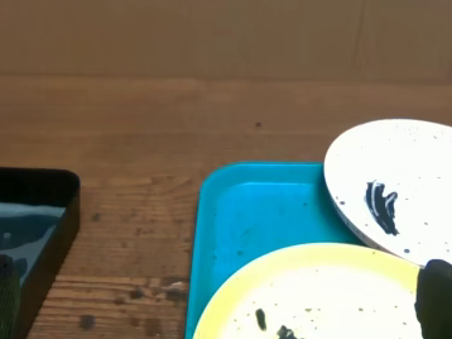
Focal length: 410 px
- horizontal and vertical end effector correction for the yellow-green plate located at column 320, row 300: Right 0.068 metres, down 0.148 metres
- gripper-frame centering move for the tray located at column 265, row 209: Right 0.041 metres, down 0.145 metres
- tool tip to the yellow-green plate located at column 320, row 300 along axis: 0.125 metres
